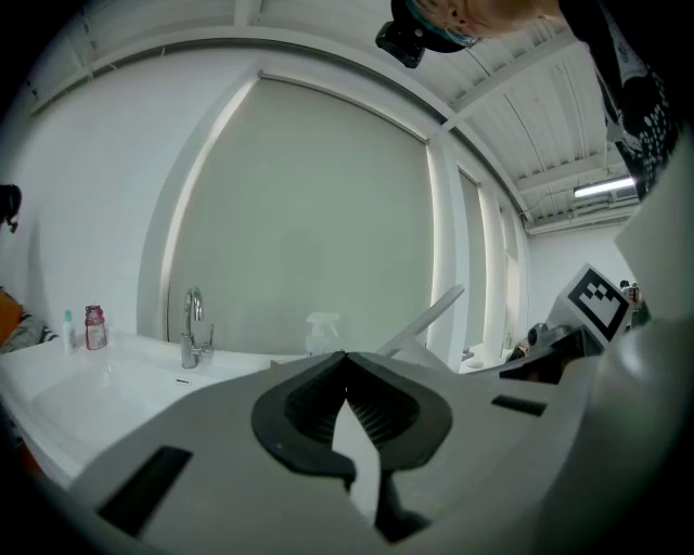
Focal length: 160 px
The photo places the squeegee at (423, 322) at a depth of 0.194 meters.
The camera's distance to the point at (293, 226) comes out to 0.757 meters.
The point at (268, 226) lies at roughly 0.709 meters from the camera.
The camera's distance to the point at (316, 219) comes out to 0.806 meters.
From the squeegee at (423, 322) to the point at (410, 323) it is 0.936 meters.
